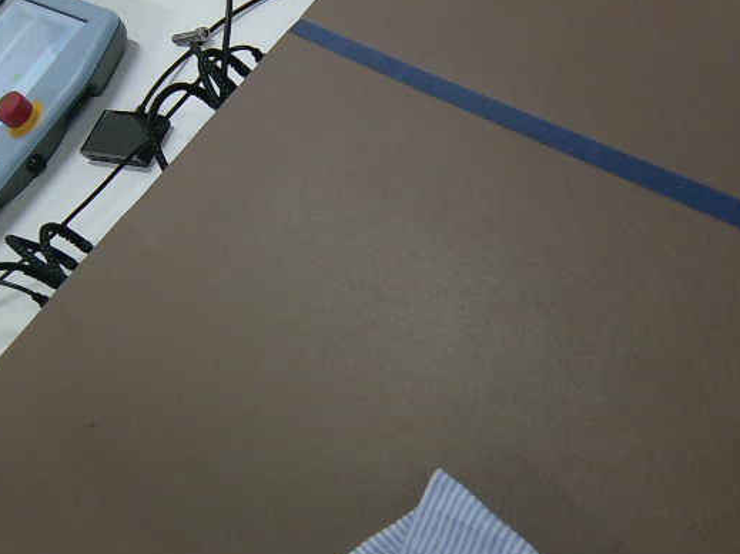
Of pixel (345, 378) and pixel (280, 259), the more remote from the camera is pixel (280, 259).
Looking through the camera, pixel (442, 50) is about 315 mm away.
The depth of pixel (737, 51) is 257 mm.
